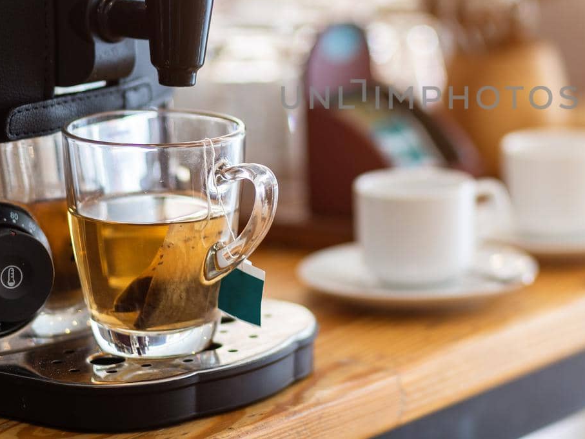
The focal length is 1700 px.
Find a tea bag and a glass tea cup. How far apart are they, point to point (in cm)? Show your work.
Tea bag: at (179, 265), depth ≈ 77.4 cm
Glass tea cup: at (160, 223), depth ≈ 76.6 cm
Difference in the image plane ≈ 2.1 cm
Depth difference = 77.4 − 76.6 = 0.8 cm
Straight-line distance = √(difference in the image plane² + depth difference²) = √(2.1² + 0.8²) = 2.2 cm
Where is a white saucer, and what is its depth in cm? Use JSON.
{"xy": [375, 292], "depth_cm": 93.9}
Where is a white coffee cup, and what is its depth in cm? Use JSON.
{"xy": [420, 222], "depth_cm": 94.5}
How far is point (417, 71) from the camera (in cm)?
134.5
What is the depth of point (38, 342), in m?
0.808
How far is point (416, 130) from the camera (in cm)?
113.6
